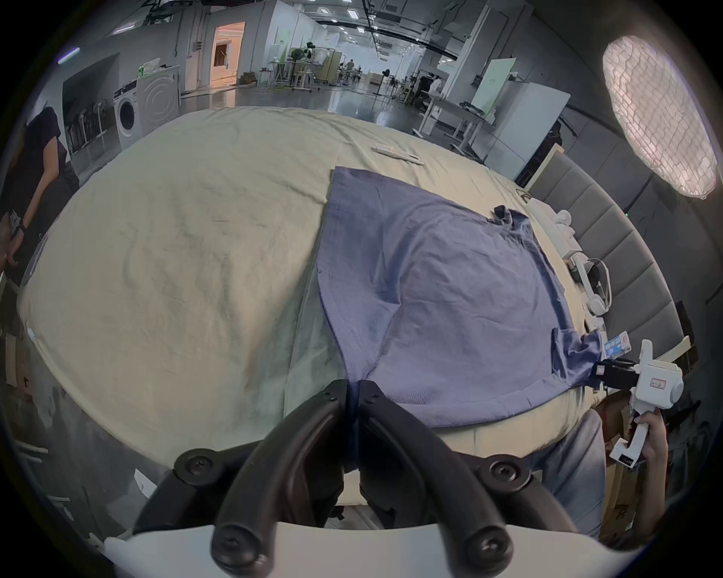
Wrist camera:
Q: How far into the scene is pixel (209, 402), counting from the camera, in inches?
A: 5.8 inches
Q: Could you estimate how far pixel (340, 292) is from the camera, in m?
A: 0.247 metres
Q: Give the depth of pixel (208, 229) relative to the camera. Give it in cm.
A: 24.9 centimetres
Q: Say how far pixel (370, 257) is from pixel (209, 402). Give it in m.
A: 0.258 metres
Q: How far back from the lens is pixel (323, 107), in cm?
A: 271.1 centimetres
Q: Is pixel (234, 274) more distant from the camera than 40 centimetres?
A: no
